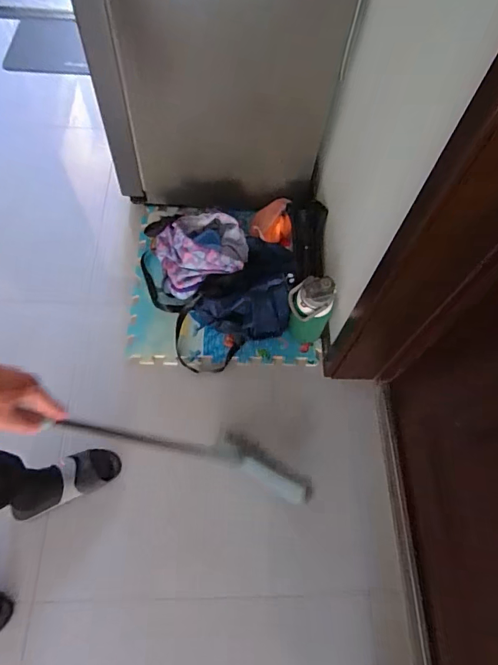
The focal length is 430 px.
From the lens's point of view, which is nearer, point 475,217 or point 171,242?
point 475,217

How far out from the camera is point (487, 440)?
105.7 cm

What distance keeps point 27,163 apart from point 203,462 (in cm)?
159.9

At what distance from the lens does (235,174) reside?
4.847 ft

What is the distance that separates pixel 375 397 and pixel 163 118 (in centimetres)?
116.5

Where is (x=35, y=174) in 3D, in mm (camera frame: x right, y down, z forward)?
(-960, -707, 1914)

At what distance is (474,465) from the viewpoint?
3.500ft

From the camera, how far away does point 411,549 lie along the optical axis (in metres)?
1.09

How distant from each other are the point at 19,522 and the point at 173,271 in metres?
0.77

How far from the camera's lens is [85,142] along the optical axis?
6.040 ft

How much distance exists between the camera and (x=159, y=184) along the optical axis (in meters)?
1.51

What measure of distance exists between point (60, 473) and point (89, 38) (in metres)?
1.14

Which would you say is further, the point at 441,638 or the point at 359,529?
the point at 359,529

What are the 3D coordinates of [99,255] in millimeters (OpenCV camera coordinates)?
(-521, -267, 1485)

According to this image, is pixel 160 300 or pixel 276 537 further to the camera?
pixel 160 300

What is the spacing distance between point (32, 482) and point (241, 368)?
60.1 cm

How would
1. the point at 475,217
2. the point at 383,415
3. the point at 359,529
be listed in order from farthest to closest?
1. the point at 383,415
2. the point at 359,529
3. the point at 475,217

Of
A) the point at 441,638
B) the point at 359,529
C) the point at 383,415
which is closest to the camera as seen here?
the point at 441,638

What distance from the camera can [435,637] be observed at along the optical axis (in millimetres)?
946

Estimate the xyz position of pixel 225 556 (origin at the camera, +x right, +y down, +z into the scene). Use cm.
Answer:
(-5.8, 56.1, 107.2)

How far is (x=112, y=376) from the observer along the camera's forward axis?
1.23 metres

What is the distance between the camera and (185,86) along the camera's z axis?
1390 mm

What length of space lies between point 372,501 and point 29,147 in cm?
198.7
